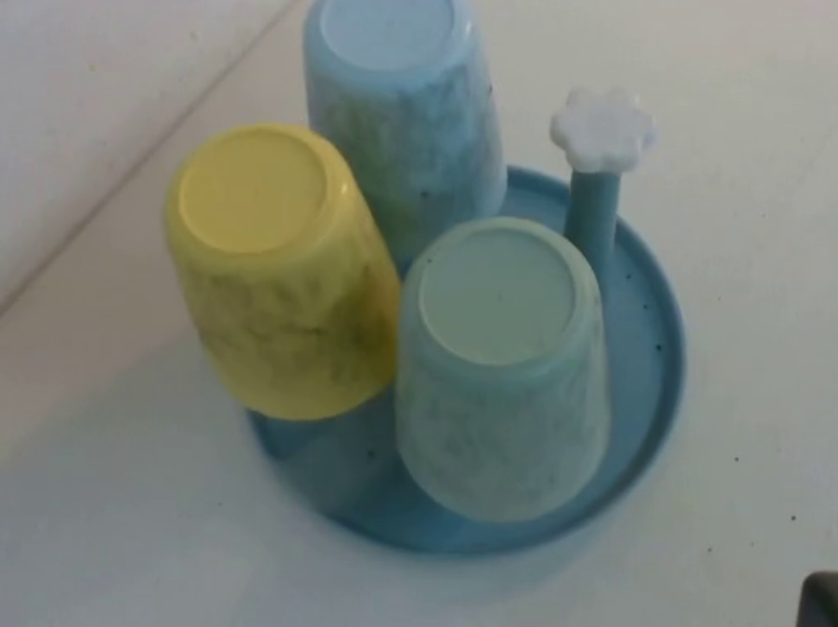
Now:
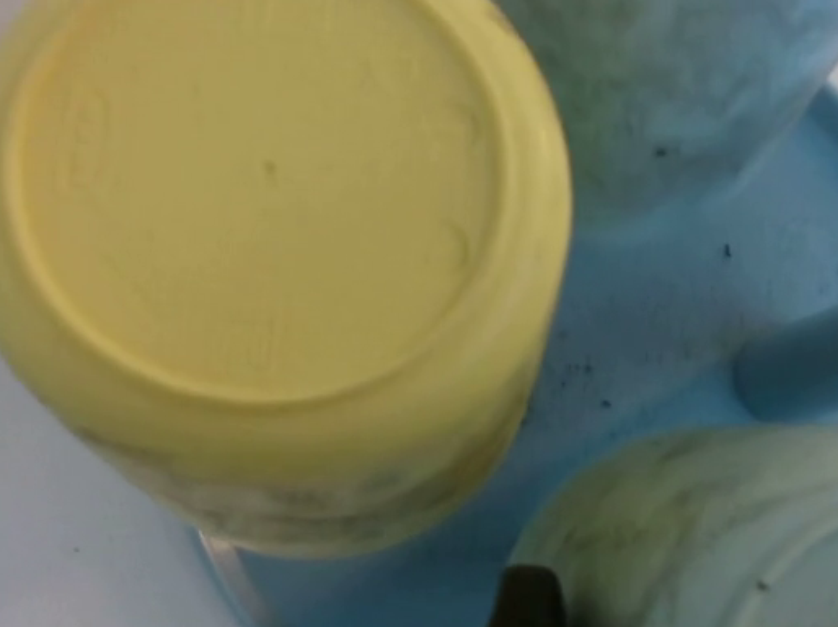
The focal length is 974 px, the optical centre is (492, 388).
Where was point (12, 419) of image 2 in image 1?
[178, 457]
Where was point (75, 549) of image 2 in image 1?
[222, 512]
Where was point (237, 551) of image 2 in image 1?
[305, 492]
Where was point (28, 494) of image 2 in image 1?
[193, 491]
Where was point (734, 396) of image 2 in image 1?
hidden
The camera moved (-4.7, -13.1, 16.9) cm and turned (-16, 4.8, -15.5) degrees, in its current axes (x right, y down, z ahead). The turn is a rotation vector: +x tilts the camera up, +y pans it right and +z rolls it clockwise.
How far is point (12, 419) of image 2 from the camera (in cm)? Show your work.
Match in image 1: (178, 457)
Lens distortion: small
Without the rotation = (178, 457) rotated by (16, -4.8, 15.5) degrees = (104, 78)
Disparity in y = 78 - 419 = -341 px
Pixels from centre = 78 - 388 = -310 px
Depth = (focal length * move down - pixels from centre * move ahead) / disparity = (974 * (-13.1) - (-310) * 16.9) / (-341) = (-12759.4 - (-5239)) / (-341) = -7520.4 / (-341) = 22.1 cm
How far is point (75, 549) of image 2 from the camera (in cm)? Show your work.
Match in image 1: (222, 512)
Lens distortion: small
Without the rotation = (222, 512) rotated by (16, -4.8, 15.5) degrees = (141, 149)
Disparity in y = 149 - 549 = -400 px
Pixels from centre = 149 - 388 = -239 px
Depth = (focal length * move down - pixels from centre * move ahead) / disparity = (974 * (-13.1) - (-239) * 16.9) / (-400) = (-12759.4 - (-4039.1)) / (-400) = -8720.3 / (-400) = 21.8 cm
